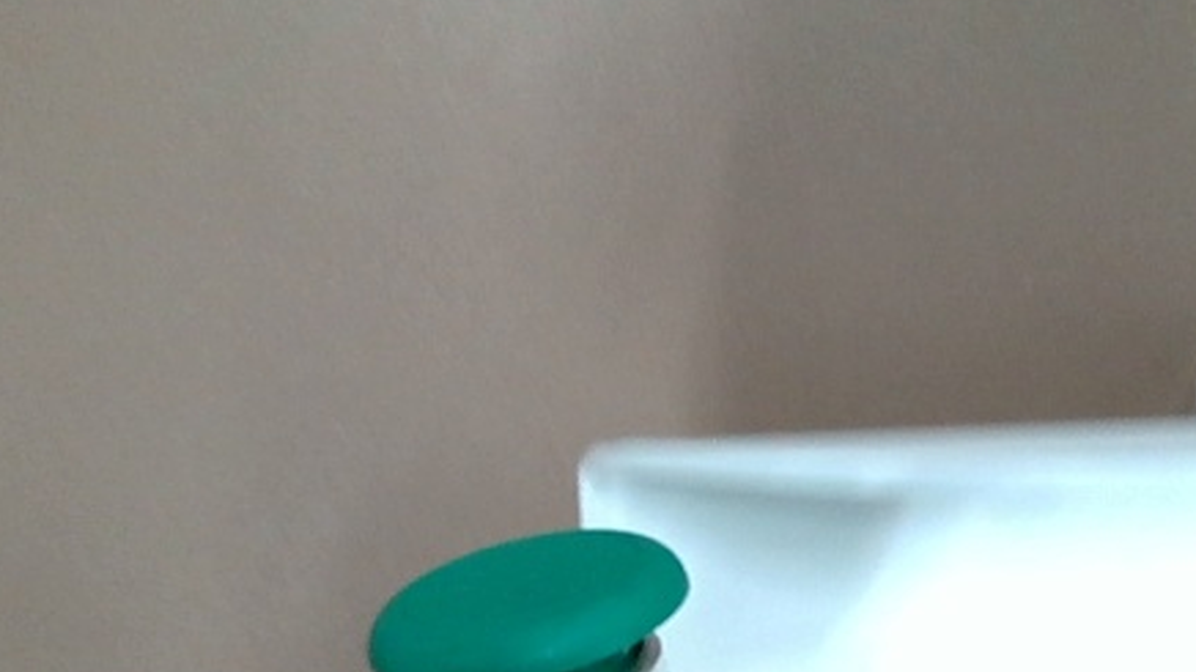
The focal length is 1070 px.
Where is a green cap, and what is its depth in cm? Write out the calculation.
Pixel: (528, 632)
Opposite edges: (376, 671), (686, 588)
Span in the image = √((686 - 376)² + (671 - 588)²) = 321 px
Actual span ≈ 3.7 cm
Distance = focal length · actual span / span in the image = 1070 · 3.7 / 321 = 12.3 cm
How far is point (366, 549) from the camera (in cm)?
28.7
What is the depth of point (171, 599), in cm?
28.4
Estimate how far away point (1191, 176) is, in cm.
28.8
